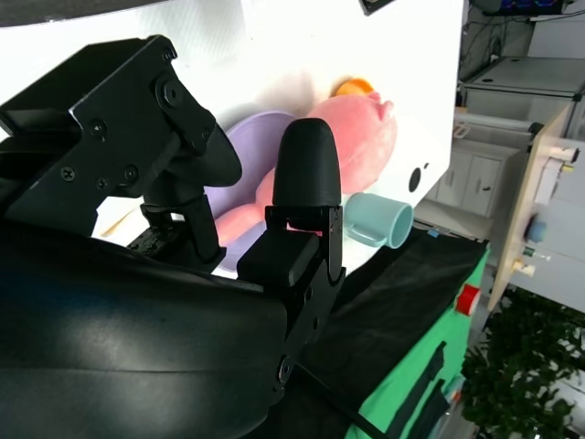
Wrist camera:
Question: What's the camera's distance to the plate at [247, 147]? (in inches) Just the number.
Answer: 15.4

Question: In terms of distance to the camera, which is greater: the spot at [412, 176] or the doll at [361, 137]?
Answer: spot at [412, 176]

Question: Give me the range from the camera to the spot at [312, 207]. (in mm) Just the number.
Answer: 122

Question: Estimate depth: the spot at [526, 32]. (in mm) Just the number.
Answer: 2801

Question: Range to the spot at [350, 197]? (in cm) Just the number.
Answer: 61.6

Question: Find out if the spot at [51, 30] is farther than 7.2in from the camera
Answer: yes

